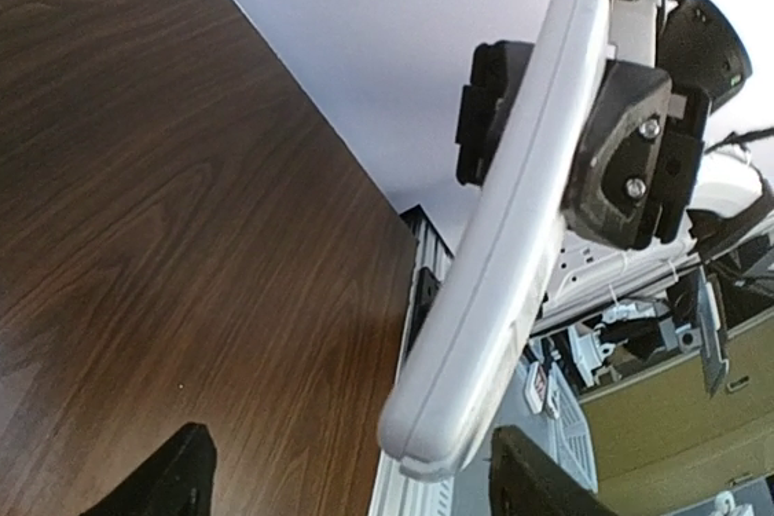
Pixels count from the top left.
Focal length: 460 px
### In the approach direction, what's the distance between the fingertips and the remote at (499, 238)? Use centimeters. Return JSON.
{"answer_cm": 1.4}

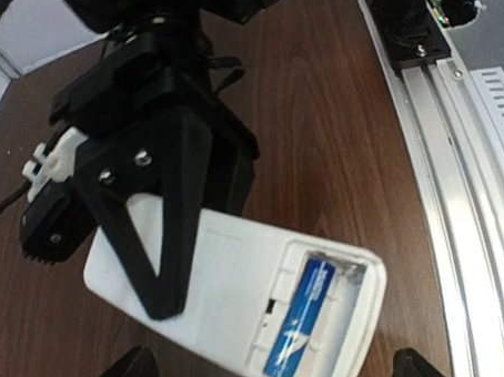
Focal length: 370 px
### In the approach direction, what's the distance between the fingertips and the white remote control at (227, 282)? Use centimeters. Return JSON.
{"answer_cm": 3.9}

